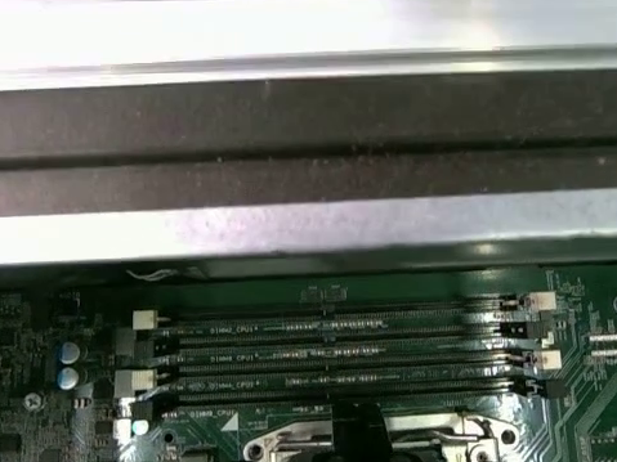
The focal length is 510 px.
**distance from camera to the surface at column 551, row 7?**
around 24.5cm

**Tell me how far it is between the surface at column 419, row 427 and the surface at column 551, row 7.**
around 20.9cm

**As seen in the photo, which lies farther from the camera: the surface at column 123, row 67 or the surface at column 434, row 371?**
the surface at column 123, row 67

**What's the distance to the surface at column 419, row 427 from the camera position?**
around 18.8cm

